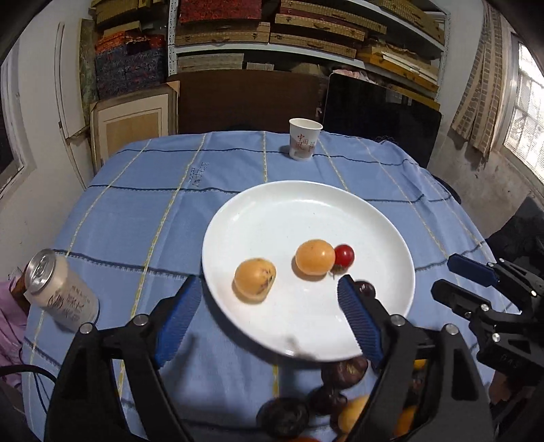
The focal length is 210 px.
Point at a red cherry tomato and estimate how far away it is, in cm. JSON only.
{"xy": [344, 255], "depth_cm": 22.7}
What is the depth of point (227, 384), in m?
0.147
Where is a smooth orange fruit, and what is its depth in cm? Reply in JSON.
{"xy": [314, 256], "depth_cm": 21.8}
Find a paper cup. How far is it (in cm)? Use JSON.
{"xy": [304, 139], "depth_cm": 40.6}
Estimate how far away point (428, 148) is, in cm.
123.2
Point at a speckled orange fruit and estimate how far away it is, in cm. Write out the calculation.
Location: (254, 279)
Edge pixels: (235, 271), (270, 288)
Span in the image = sqrt((270 - 235)^2 + (288 - 271)^2) = 39 px
True span ≈ 3.7 cm
Distance = focal length * true span / span in the image = 210 * 3.7 / 39 = 19.9 cm
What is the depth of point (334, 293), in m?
0.217
